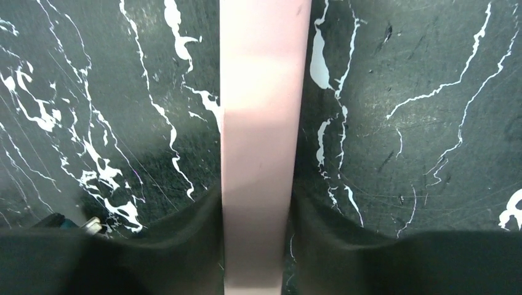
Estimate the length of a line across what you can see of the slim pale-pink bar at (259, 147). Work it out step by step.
True size ≈ 2.8 cm
Opposite edges: (221, 147), (295, 147)
Apparent size = 295 - 221 = 74 px
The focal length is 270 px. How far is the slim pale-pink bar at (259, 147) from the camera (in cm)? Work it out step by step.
Depth = focal length * true size / apparent size = 270 * 2.8 / 74 = 10.2 cm
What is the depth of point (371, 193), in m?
0.149
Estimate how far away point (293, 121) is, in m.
0.098
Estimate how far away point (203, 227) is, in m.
0.083
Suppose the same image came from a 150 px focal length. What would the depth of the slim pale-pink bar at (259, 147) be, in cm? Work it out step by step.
Depth = focal length * true size / apparent size = 150 * 2.8 / 74 = 5.7 cm
